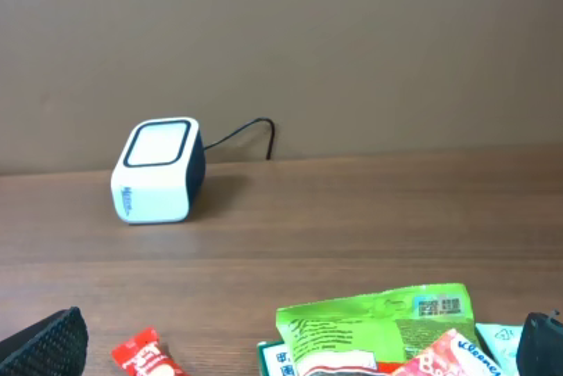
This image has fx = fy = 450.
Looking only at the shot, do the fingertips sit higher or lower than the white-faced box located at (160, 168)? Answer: In the shot, the fingertips appear lower than the white-faced box located at (160, 168).
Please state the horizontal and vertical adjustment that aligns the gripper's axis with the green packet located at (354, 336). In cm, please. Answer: The alignment correction needed for the green packet located at (354, 336) in the gripper frame is 3.1 cm right and 13.8 cm down.
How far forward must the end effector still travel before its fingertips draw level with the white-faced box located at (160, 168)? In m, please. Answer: That'd be 0.385 m.
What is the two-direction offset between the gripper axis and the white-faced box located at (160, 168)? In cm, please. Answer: The in-plane displacement from the gripper axis to the white-faced box located at (160, 168) amounts to 16.2 cm left and 13.9 cm down.
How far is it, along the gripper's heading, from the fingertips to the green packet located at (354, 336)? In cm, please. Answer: Looks like 13.7 cm.
